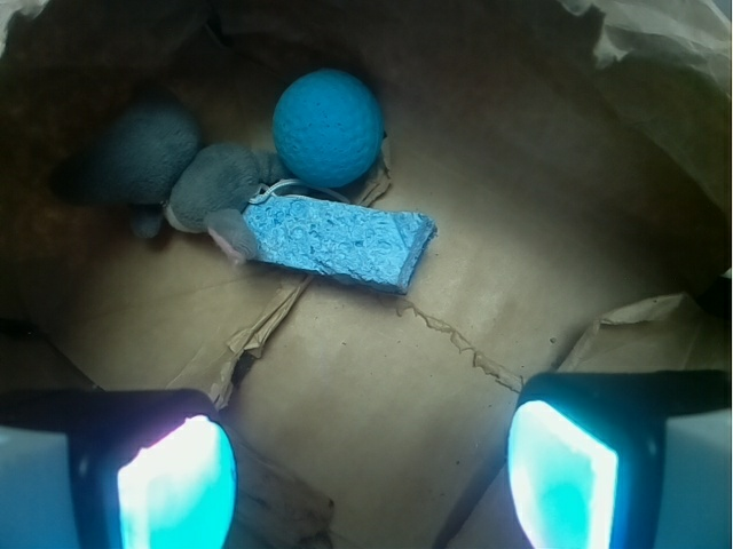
Say how far the surface at 412,516 is from the surface at 355,248. Answer in a sentence. -> The estimated distance from the surface at 355,248 to the surface at 412,516 is 0.107 m.
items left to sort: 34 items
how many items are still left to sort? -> there are 34 items left to sort.
Depth of the point at pixel 338,244 from the viewer? Answer in a sentence. -> Looking through the camera, the point at pixel 338,244 is about 0.130 m away.
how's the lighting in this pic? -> dim and uneven, with dark edges
Based on this photo, what's the distance between the point at pixel 338,244 and the surface at 609,236? Answer in a sentence. -> From the point at pixel 338,244 to the surface at 609,236 it is 0.117 m.
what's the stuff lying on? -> it's lying on creased, torn brown paper.
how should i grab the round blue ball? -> close the jaws around its middle and squeeze gently so it doesn't roll away.
